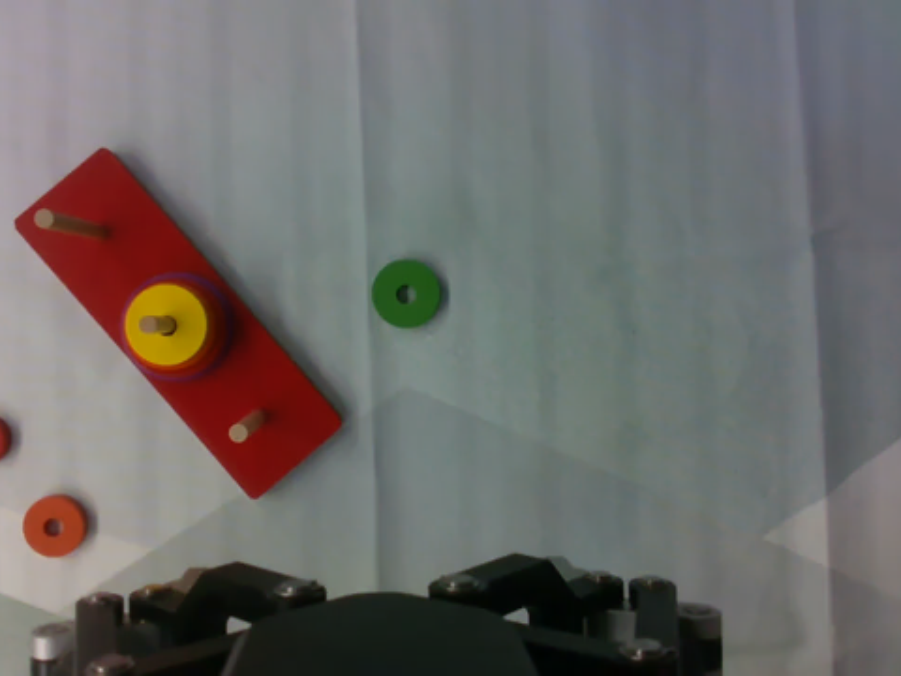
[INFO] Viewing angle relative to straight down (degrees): 5
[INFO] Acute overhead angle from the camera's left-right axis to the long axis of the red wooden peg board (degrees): 50
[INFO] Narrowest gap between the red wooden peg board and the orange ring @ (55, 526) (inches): 2.6
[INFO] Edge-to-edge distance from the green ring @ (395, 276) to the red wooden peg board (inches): 1.8
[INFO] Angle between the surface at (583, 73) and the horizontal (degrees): 0
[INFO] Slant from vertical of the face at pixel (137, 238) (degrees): 88
